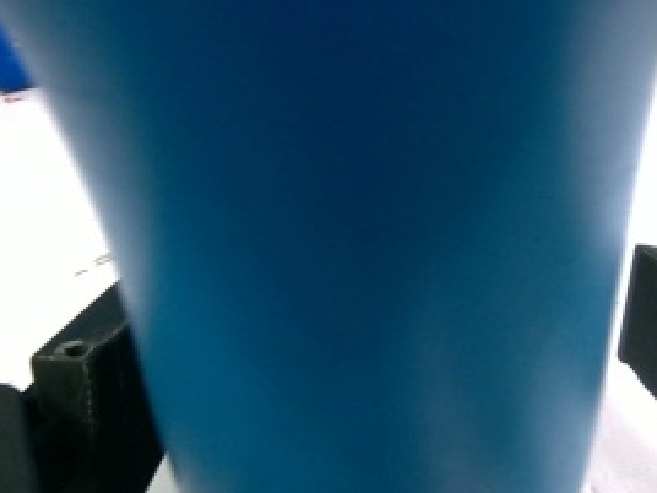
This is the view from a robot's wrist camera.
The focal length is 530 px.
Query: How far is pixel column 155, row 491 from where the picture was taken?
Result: The depth is 12.1 cm.
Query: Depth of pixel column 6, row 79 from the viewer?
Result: 33.8 cm from the camera.
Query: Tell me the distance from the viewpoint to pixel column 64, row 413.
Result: Close to 6.8 cm.
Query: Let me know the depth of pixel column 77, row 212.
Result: About 23.5 cm.
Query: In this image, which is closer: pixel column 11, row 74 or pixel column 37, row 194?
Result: The closer one is pixel column 37, row 194.
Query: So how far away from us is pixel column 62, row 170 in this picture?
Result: 26.2 cm or so.
